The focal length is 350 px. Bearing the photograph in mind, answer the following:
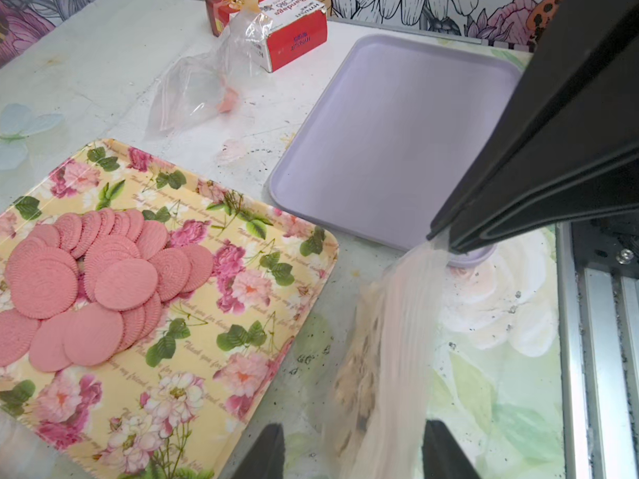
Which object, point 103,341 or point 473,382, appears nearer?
point 473,382

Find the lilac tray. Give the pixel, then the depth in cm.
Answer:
[387,132], 39.2 cm

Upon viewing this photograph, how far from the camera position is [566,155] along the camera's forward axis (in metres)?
0.08

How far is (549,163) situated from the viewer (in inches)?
3.17

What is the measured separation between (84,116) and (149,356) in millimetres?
318

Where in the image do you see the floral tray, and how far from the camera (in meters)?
(191, 377), 0.267 meters

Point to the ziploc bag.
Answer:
[387, 356]

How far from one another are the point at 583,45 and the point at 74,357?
0.33 metres

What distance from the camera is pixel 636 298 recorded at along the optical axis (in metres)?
0.26

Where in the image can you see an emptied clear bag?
[191, 90]

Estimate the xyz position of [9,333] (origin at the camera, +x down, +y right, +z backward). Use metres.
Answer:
(0.068, -0.235, -0.296)

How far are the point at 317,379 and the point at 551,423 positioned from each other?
0.544ft

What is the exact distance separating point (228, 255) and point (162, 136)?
0.610ft

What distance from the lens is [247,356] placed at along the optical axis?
0.27 meters

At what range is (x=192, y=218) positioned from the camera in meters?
0.35

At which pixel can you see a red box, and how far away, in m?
(290,30), 0.459 m

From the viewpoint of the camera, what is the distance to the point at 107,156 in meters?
0.41

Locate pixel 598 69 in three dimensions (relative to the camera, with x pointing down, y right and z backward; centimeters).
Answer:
(-3.6, 6.4, -7.4)

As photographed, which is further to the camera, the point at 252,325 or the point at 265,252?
the point at 265,252

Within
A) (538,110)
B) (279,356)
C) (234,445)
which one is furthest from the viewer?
(279,356)

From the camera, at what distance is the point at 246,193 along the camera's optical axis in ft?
1.20

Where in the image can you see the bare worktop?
[491, 387]

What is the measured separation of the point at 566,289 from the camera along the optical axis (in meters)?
0.27
